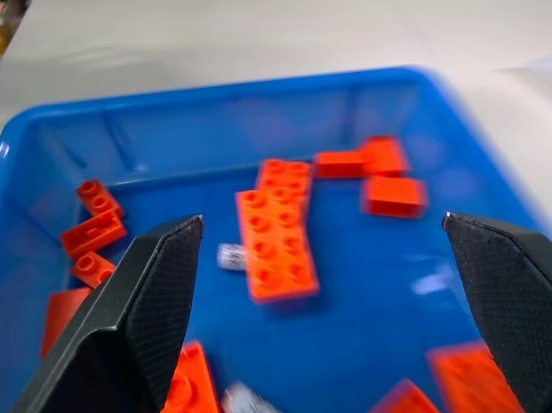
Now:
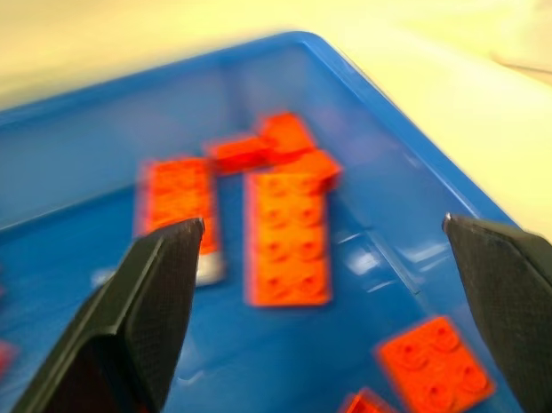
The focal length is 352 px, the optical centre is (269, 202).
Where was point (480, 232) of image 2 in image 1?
on the gripper
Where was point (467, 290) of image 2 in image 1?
on the gripper
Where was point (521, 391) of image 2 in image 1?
on the gripper
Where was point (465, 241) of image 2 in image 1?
on the gripper
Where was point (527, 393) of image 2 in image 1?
on the gripper
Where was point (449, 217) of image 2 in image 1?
on the gripper
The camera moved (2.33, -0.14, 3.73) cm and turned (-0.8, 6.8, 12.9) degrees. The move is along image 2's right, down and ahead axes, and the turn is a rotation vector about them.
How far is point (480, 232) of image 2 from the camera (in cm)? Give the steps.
Same point in image 1: it moves with the camera, so can't triangulate
Estimated depth ~ 8.4 cm
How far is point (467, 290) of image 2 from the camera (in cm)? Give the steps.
Same point in image 1: it moves with the camera, so can't triangulate
Estimated depth ~ 9.1 cm
